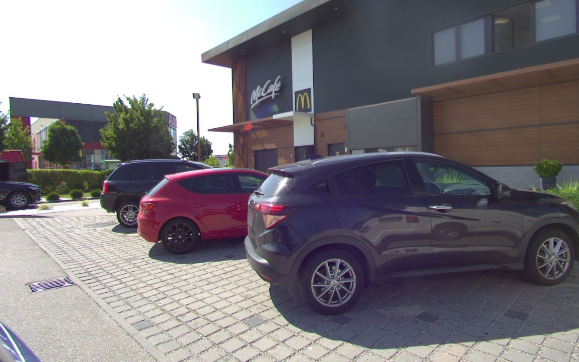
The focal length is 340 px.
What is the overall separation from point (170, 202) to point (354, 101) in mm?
12995

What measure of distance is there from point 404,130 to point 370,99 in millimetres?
3055

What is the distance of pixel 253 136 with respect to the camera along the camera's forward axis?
902 inches

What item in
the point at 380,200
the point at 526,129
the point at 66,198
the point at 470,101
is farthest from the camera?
the point at 66,198

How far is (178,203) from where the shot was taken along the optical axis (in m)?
5.87

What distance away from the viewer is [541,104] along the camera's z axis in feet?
38.1

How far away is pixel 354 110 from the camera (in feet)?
51.3

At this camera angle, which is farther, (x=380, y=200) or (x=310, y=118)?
(x=310, y=118)

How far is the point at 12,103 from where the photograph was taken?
48085 millimetres

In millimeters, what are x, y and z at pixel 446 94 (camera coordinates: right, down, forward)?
(6290, -3375, 13756)

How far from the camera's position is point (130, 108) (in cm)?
2482

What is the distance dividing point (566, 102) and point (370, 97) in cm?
735

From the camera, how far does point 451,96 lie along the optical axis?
1361 cm

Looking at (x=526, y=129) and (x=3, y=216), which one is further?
(x=526, y=129)

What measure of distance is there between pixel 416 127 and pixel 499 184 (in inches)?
410

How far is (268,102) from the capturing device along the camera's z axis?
71.5ft

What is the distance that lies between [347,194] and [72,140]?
53179mm

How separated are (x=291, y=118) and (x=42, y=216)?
12136 millimetres

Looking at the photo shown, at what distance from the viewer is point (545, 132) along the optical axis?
11594 mm

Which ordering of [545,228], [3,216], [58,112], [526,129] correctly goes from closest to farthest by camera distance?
[545,228], [3,216], [526,129], [58,112]

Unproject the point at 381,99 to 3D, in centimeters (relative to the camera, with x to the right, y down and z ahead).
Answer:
(426, -366, 1582)

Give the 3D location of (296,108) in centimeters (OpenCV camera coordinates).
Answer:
(39, -411, 1986)

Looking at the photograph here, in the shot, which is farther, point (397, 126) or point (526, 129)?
point (397, 126)
